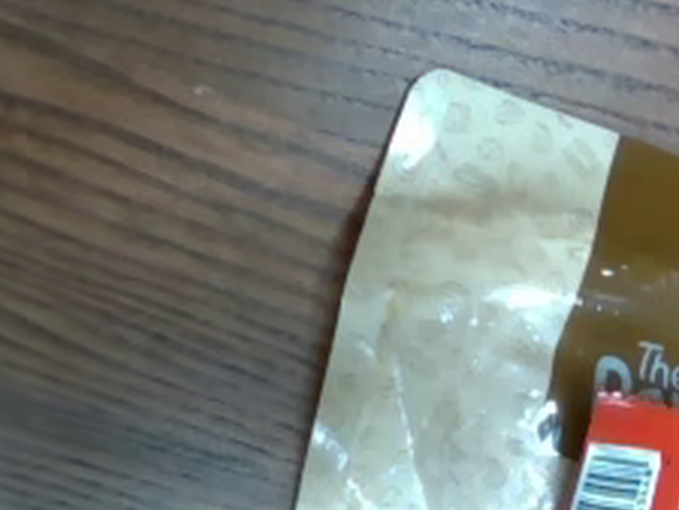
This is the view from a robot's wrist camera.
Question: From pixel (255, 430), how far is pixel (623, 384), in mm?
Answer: Roughly 78 mm in a straight line.

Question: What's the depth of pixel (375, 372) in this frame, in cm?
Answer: Depth: 20.7 cm.

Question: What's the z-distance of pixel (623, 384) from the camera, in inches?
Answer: Roughly 7.7 in from the viewpoint.

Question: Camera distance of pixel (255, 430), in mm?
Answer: The camera is 213 mm from pixel (255, 430).

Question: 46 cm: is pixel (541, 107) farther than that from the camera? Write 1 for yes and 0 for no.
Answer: 0

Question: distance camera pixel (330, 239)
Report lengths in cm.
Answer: Looks like 20.5 cm.

